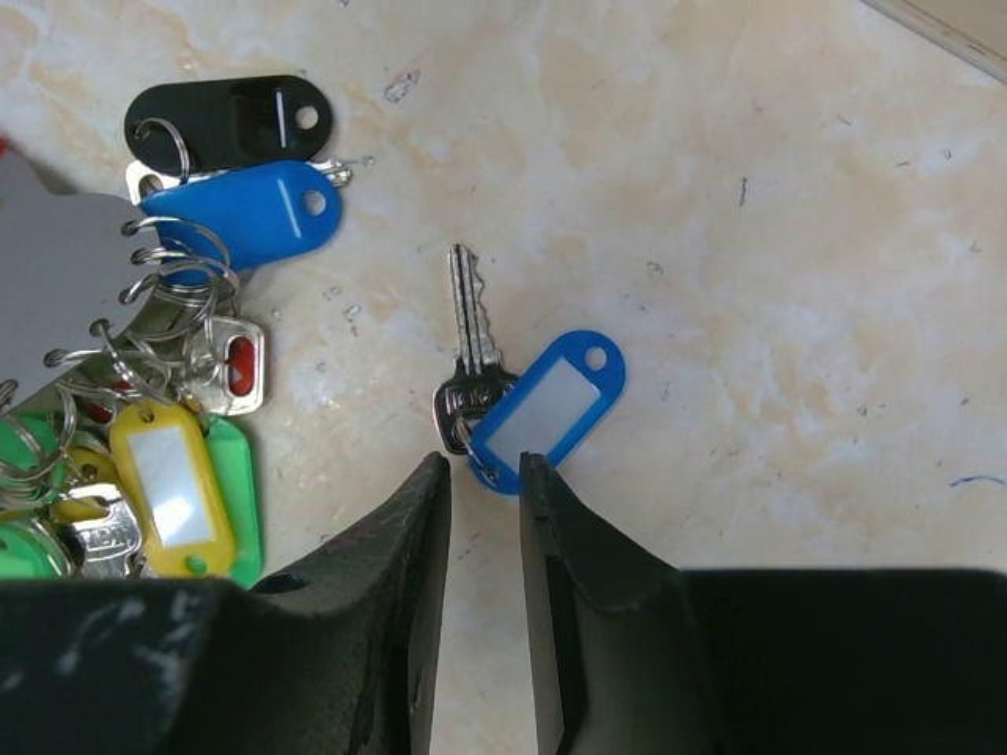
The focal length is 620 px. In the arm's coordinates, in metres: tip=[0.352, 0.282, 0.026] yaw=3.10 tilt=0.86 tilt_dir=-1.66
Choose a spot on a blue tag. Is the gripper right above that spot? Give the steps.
Blue tag: at (564, 394)
Going straight down, the gripper lands at: (486, 460)
Error right in the picture ≈ 0.020 m
Error up in the picture ≈ 0.017 m
Picture right, in the arm's axes = (cos(yaw), sin(yaw)) = (cos(3.10), sin(3.10)) = (-0.999, 0.042)
Picture up, in the arm's axes = (-sin(yaw), cos(yaw)) = (-0.042, -0.999)
Move = error right · picture right + error up · picture up = 0.020 · (-0.999, 0.042) + 0.017 · (-0.042, -0.999) = (-0.021, -0.016) m
Goal = tip + move = (0.352, 0.282) + (-0.021, -0.016) = (0.331, 0.266) m
Length of the move = √((-0.021)² + (-0.016)²) = 0.026 m
Lined up (within 0.02 m)? 0.026 ≥ 0.02, so no
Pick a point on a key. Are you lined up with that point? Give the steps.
Key: at (480, 381)
Going straight down, the gripper lands at: (486, 460)
Error right in the picture ≈ -0.002 m
Error up in the picture ≈ 0.020 m
Picture right, in the arm's axes = (cos(yaw), sin(yaw)) = (cos(3.10), sin(3.10)) = (-0.999, 0.042)
Picture up, in the arm's axes = (-sin(yaw), cos(yaw)) = (-0.042, -0.999)
Move = error right · picture right + error up · picture up = -0.002 · (-0.999, 0.042) + 0.020 · (-0.042, -0.999) = (0.001, -0.020) m
Goal = tip + move = (0.352, 0.282) + (0.001, -0.020) = (0.353, 0.262) m
Length of the move = √(0.001² + (-0.020)²) = 0.02002 m
Lined up (within 0.02 m)? 0.02002 ≥ 0.02, so no
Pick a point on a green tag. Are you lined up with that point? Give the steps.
Green tag: at (228, 447)
Going straight down, the gripper lands at: (486, 460)
Error right in the picture ≈ -0.064 m
Error up in the picture ≈ 0.003 m
Picture right, in the arm's axes = (cos(yaw), sin(yaw)) = (cos(3.10), sin(3.10)) = (-0.999, 0.042)
Picture up, in the arm's axes = (-sin(yaw), cos(yaw)) = (-0.042, -0.999)
Move = error right · picture right + error up · picture up = -0.064 · (-0.999, 0.042) + 0.003 · (-0.042, -0.999) = (0.064, -0.006) m
Goal = tip + move = (0.352, 0.282) + (0.064, -0.006) = (0.416, 0.276) m
Length of the move = √(0.064² + (-0.006)²) = 0.064 m
Lined up (within 0.02 m)? 0.064 ≥ 0.02, so no
